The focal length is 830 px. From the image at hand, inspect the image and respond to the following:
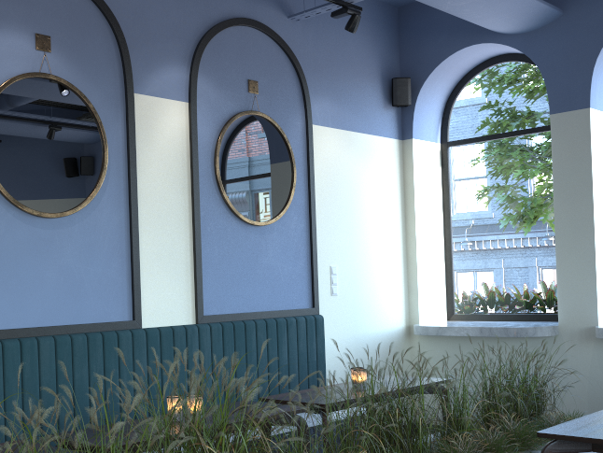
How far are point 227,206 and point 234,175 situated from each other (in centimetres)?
25

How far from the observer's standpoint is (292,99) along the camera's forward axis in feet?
21.6

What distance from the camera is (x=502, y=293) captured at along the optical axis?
7.54 m

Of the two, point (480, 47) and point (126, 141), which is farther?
point (480, 47)

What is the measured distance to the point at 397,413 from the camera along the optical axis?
3780mm

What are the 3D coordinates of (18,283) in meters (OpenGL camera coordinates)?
(-1.62, -0.32, -4.65)

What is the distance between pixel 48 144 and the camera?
15.9ft

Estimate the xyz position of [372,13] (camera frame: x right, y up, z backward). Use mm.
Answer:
(625, 1876, -7485)

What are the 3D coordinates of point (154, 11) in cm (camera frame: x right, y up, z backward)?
(-99, 143, -558)

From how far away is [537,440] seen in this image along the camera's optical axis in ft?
14.2

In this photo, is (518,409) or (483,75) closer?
(518,409)

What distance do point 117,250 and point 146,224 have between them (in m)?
0.30

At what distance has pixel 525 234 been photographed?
7.42m

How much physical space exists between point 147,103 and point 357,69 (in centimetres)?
240

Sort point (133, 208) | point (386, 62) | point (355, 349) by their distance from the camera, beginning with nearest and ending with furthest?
1. point (133, 208)
2. point (355, 349)
3. point (386, 62)

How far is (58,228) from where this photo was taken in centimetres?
488

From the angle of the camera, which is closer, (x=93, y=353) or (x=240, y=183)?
(x=93, y=353)

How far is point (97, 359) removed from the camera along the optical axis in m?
4.92

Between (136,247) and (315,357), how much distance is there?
1871 mm

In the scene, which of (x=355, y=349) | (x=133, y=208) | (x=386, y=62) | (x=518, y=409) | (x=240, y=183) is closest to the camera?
(x=518, y=409)

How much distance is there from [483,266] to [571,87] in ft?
5.98

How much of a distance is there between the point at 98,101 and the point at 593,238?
3866mm

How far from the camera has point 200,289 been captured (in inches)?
223
